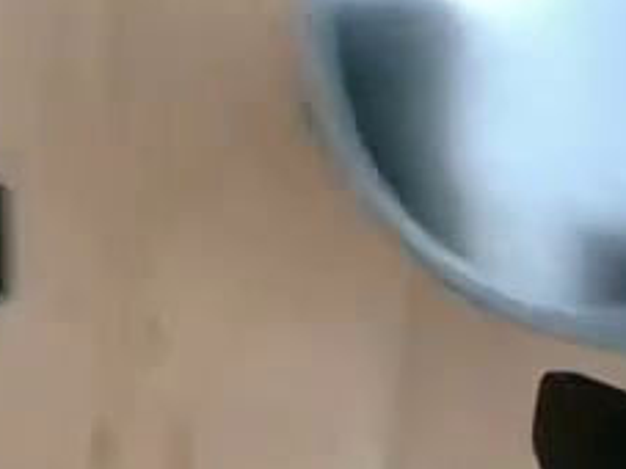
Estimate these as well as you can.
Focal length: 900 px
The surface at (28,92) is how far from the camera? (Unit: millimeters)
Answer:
It's 176 millimeters away.
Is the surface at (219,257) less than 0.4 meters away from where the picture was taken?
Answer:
Yes.
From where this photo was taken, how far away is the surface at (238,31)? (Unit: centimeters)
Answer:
Looks like 17.7 centimeters.
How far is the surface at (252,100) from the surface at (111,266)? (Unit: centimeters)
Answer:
Somewhere around 4.4 centimeters.
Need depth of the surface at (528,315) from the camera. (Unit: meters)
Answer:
It's about 0.089 meters away.
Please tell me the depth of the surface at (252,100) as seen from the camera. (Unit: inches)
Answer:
7.0 inches from the camera.
